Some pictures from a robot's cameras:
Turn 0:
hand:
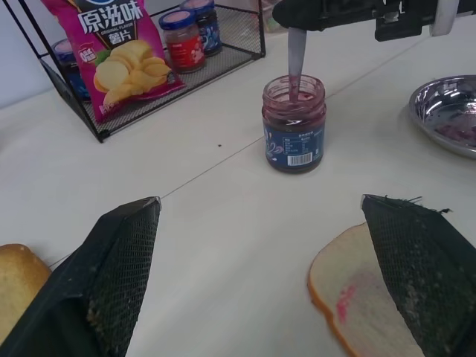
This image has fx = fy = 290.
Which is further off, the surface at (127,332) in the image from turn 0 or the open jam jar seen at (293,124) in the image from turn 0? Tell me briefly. Looks like the open jam jar seen at (293,124) in the image from turn 0.
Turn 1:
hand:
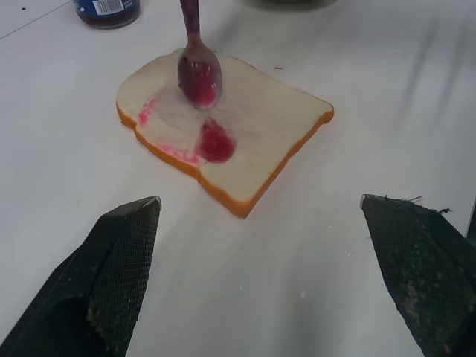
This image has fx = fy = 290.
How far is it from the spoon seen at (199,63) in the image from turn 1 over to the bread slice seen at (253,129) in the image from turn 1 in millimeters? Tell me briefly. roughly 54 mm
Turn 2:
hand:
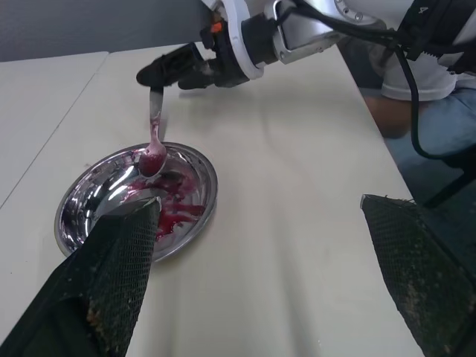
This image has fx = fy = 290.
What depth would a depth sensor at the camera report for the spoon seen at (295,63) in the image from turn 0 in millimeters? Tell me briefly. Roughly 250 mm.
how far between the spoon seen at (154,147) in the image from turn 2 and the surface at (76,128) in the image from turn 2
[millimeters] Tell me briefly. Around 166 mm.
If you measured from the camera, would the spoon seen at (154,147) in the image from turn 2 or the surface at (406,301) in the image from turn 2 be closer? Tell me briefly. The surface at (406,301) in the image from turn 2, by the look of it.
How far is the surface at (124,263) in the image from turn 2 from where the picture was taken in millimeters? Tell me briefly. It's about 70 mm away.
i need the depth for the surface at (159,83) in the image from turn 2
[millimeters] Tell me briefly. Its depth is about 296 mm.
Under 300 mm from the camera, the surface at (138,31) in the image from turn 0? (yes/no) no
